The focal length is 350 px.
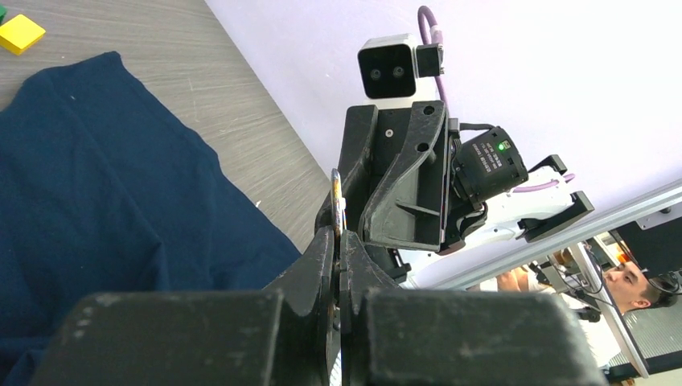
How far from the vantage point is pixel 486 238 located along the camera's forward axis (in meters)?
0.518

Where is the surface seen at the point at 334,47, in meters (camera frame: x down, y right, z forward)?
(-0.321, -0.013, 0.763)

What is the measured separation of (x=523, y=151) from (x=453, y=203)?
479mm

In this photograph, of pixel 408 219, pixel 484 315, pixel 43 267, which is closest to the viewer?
pixel 484 315

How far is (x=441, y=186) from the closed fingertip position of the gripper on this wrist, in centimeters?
10.6

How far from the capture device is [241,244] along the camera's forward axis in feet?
1.635

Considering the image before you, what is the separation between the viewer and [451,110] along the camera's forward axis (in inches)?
28.95

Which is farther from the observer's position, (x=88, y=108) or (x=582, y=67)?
(x=582, y=67)

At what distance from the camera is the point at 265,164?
0.655 m

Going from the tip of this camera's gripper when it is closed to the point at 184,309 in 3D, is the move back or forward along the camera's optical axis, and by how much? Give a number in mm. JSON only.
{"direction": "back", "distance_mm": 116}

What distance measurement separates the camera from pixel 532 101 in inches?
27.00

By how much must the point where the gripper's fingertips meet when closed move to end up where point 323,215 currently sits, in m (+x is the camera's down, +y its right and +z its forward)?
(-0.007, -0.006, 0.029)

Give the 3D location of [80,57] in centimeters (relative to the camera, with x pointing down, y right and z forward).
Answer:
(-17.5, -33.4, 44.0)

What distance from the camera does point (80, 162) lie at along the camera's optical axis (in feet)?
1.132

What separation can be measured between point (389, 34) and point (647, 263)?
80.8cm

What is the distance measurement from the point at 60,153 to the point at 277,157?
0.398 meters

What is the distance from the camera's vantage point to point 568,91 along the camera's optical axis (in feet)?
2.174

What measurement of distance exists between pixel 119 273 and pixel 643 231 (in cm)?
107.8

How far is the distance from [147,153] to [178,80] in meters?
0.189

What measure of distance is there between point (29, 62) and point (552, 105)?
0.819 m

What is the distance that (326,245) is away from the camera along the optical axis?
0.115 m

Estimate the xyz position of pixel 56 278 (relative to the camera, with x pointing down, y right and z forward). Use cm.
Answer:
(7.4, -24.8, 30.0)

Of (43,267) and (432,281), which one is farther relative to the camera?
(432,281)

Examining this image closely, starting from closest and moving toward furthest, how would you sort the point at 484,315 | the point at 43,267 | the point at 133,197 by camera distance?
the point at 484,315, the point at 43,267, the point at 133,197

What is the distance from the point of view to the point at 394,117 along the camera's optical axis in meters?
0.253

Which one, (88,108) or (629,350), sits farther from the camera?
(629,350)

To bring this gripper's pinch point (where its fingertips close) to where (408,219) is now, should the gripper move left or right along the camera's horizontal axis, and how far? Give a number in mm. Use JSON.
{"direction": "right", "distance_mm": 44}
